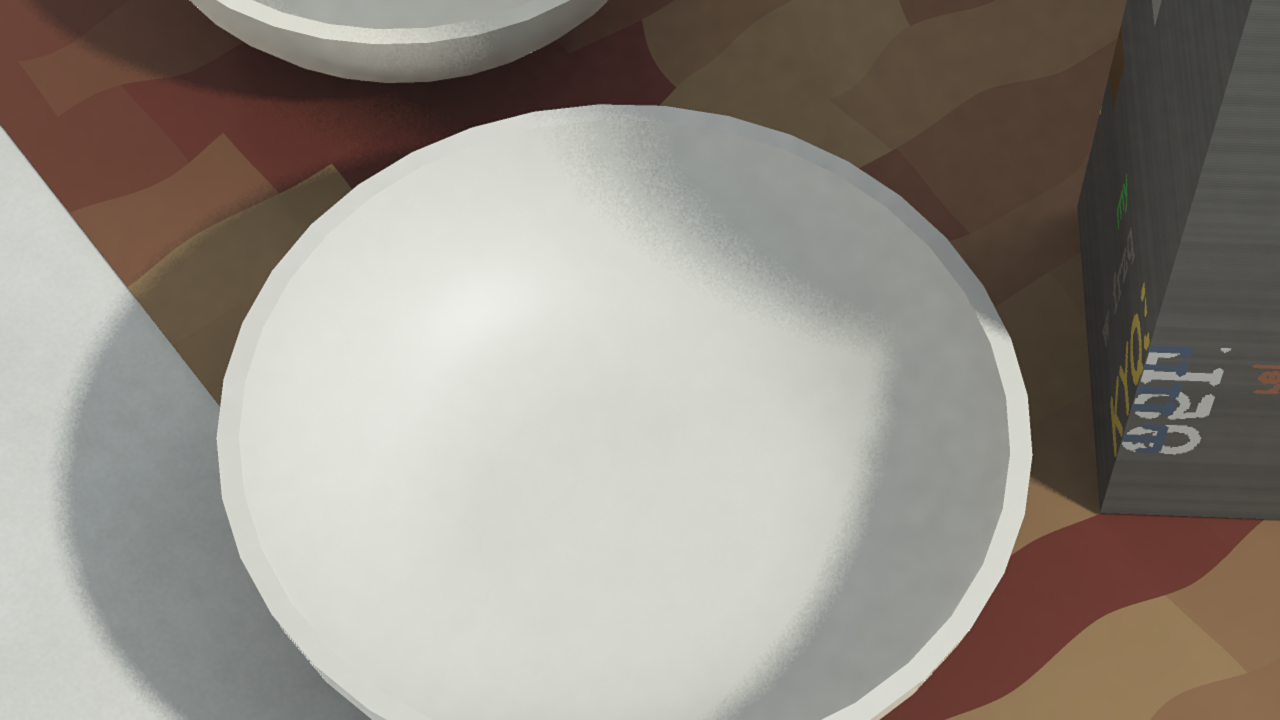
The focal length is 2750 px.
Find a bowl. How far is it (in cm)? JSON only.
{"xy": [624, 430], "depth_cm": 40.6}
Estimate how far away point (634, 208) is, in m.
0.41
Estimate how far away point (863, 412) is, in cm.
40.4
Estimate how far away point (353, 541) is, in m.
0.39
